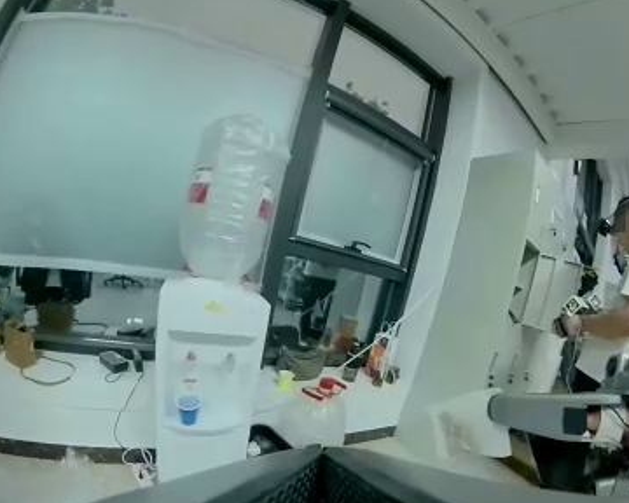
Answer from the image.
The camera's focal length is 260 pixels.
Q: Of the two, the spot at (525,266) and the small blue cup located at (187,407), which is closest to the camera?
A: The small blue cup located at (187,407).
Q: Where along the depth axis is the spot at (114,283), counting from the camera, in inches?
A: 49.9 in.
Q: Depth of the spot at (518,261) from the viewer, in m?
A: 1.164 m.
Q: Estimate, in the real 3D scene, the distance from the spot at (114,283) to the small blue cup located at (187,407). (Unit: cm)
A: 103.0 cm.
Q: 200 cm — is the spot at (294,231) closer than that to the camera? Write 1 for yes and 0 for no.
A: 1
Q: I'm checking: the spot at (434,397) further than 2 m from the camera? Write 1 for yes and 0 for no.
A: 0
